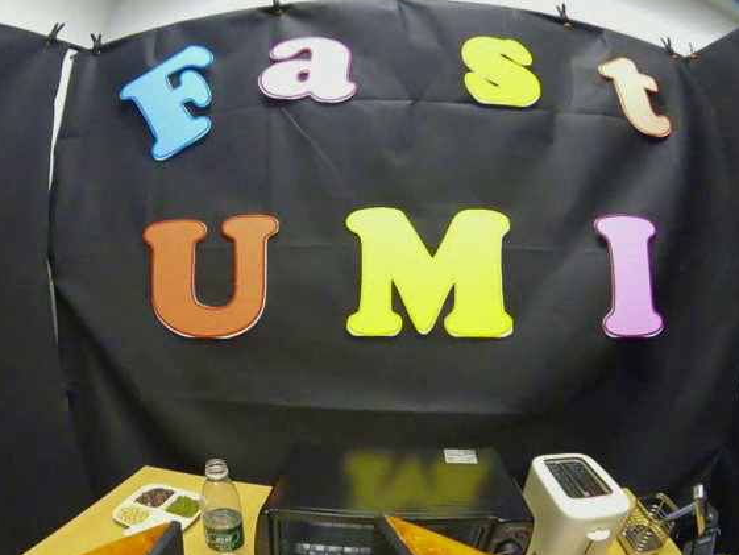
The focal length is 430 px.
Query: Let me check the distance from the divided white snack tray at (154, 506) to the toaster at (573, 513). No need to be exact. Reply in plain English.
Result: They're about 689 millimetres apart.
Query: Which is nearer to us in this shot, the divided white snack tray at (154, 506) or the toaster at (573, 513)? Reply in plain English.
Result: The toaster sits closer.
Query: Is the distance from the camera to pixel (568, 104) smaller than the distance from the camera to pixel (207, 529)? Reply YES or NO.
Result: NO.
Query: how far away is pixel (175, 455) from the camera in this shot
No need to be exact. Reply in plain English.
Result: Looks like 816 millimetres.
